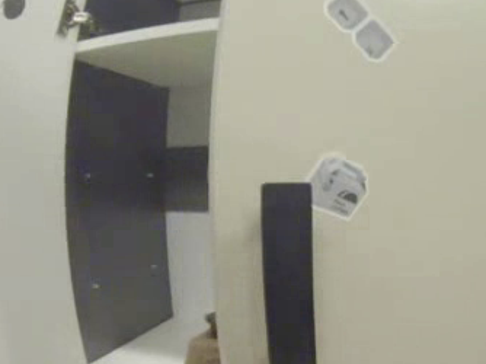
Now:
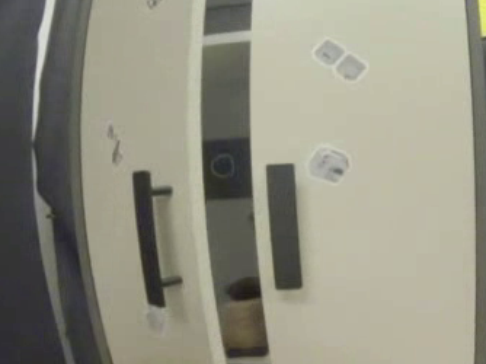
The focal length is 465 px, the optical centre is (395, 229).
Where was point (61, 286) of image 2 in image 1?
hidden
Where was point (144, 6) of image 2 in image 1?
moved
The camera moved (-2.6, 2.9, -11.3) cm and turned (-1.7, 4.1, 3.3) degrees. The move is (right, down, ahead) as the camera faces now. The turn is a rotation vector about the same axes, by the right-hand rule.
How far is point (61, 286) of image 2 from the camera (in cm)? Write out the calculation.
Same point in image 1: hidden, so can't triangulate
Depth by eye: about 105.7 cm
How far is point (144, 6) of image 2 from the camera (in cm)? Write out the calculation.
Same point in image 1: it moved, so can't triangulate
Depth by eye: about 41.2 cm
